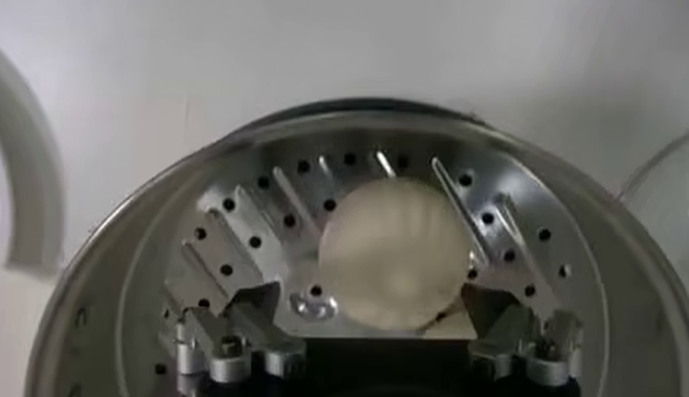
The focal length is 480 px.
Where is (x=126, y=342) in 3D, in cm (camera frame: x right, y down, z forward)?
(-12.3, 8.1, 27.2)

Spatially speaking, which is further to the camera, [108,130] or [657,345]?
[108,130]

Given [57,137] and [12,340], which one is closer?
[12,340]

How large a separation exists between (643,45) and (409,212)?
295 mm

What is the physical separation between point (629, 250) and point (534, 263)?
3.01 inches

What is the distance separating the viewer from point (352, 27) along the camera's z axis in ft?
1.229

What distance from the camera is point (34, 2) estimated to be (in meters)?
0.369

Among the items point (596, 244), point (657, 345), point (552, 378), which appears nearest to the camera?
point (552, 378)

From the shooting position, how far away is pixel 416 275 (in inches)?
8.60

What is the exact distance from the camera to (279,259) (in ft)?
0.876

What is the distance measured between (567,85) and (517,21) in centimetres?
6.7

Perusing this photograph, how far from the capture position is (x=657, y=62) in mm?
382

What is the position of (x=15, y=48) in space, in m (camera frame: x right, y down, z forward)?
(-0.263, -0.120, 0.377)

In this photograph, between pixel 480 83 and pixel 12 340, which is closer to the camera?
pixel 12 340

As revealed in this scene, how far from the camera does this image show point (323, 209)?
260mm

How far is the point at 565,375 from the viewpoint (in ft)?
0.453

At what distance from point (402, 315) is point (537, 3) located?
0.285 meters

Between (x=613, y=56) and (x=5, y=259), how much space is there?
0.531m

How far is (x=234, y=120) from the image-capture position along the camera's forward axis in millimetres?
392

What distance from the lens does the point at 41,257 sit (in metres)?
0.420

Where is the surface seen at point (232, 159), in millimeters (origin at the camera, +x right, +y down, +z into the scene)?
(-58, -20, 248)

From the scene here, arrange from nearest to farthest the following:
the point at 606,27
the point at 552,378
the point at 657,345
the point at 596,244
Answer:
the point at 552,378 < the point at 657,345 < the point at 596,244 < the point at 606,27

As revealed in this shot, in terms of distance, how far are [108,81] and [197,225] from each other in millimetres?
198
